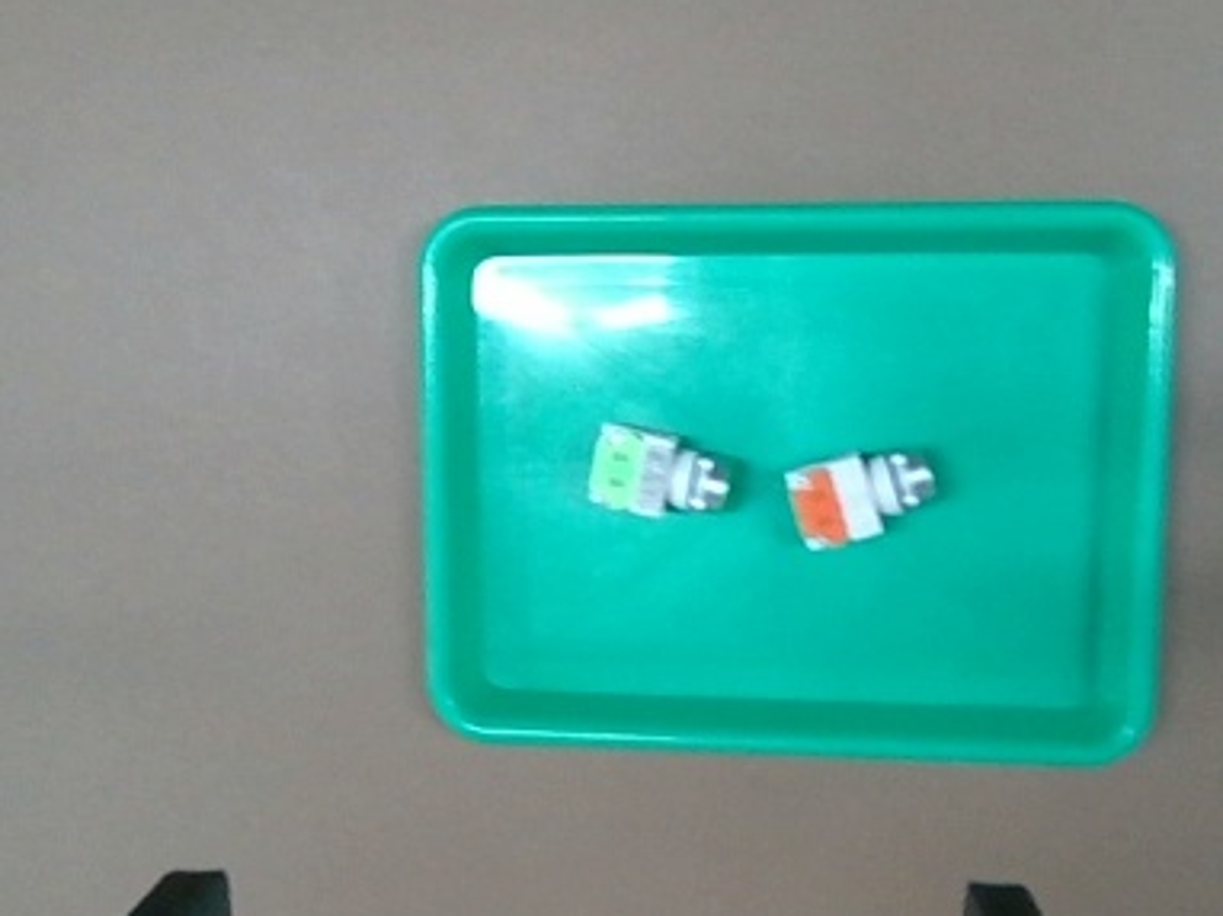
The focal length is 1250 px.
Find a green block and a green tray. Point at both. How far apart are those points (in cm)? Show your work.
Green block: at (648, 475), depth ~ 57.0 cm
Green tray: at (795, 667), depth ~ 60.3 cm
Offset across the image ~ 11.7 cm
Depth offset = 60.3 - 57.0 = 3.3 cm
Total distance = sqrt(offset across the image**2 + depth offset**2) = sqrt(11.7**2 + 3.3**2) = 12.2 cm
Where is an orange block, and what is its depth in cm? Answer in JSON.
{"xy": [846, 501], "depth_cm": 56.0}
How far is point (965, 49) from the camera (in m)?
0.559
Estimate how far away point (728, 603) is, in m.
0.604
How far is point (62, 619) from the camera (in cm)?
64.3
